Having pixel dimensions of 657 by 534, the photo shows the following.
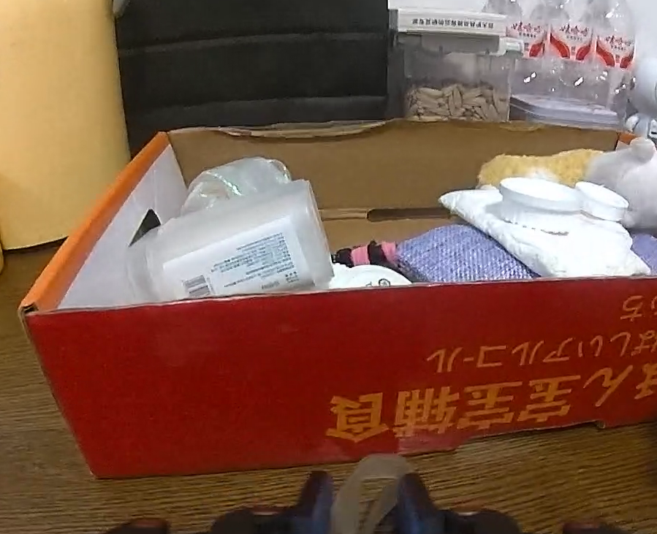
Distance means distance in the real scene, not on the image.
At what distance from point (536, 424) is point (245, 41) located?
42.0cm

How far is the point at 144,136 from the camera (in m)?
0.49

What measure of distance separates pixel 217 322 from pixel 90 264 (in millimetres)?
74

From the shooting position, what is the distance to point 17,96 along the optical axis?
322 mm

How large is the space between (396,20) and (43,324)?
393mm

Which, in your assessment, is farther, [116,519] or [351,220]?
[351,220]

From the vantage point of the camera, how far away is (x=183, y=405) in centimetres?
15.6

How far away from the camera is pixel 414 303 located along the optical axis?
145 millimetres

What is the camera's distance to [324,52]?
1.557 feet

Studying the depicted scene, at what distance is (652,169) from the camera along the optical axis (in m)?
0.25

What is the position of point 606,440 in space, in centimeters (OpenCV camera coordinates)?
(10.5, 6.3, 17.9)

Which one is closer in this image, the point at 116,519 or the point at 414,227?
the point at 116,519

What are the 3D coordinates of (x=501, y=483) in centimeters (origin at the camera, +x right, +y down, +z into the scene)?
(5.8, 7.1, 16.6)

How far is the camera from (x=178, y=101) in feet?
1.59

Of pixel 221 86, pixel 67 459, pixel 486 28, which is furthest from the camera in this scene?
pixel 221 86

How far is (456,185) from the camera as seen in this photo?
0.37 meters

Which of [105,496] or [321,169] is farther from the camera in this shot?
[321,169]

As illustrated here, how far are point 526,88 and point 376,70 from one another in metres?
0.19

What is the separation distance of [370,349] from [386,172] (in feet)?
0.75

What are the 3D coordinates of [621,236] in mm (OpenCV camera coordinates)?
(135, -18, 228)

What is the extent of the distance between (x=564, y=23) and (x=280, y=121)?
0.34 metres

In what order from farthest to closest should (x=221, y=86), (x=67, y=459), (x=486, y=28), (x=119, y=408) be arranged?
(x=221, y=86) > (x=486, y=28) > (x=67, y=459) > (x=119, y=408)

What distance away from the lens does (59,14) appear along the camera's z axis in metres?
0.32
